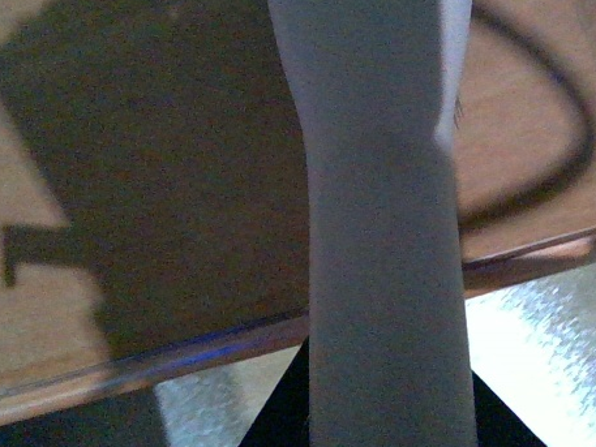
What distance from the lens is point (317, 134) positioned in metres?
0.09

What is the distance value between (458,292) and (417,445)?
2.2 cm

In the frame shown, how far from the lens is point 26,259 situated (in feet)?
0.52

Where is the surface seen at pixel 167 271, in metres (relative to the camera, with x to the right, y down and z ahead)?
(-0.036, 0.013, 0.146)

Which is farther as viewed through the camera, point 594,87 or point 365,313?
point 594,87

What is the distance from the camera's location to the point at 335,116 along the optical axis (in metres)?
0.08

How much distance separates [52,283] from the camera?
0.15 metres

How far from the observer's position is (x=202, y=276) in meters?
0.14

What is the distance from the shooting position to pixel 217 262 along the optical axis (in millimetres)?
142

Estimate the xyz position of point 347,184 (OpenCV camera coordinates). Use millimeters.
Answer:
(8, -6, 78)

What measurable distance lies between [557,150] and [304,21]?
7.3 centimetres

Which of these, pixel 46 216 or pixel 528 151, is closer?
pixel 528 151

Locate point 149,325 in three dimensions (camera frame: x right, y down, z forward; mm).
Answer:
(-41, 28, 146)

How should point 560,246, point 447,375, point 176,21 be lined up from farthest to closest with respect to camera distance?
point 176,21 > point 560,246 > point 447,375

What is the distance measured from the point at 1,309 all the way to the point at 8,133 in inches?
2.14

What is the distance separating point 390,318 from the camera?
6.9 centimetres

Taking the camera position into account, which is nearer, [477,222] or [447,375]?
[447,375]

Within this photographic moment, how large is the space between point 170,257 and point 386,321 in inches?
3.58

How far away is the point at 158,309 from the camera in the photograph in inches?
5.73

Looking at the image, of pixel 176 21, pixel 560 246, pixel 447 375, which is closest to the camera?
pixel 447 375

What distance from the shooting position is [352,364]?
0.224 feet

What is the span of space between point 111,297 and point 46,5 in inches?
3.83
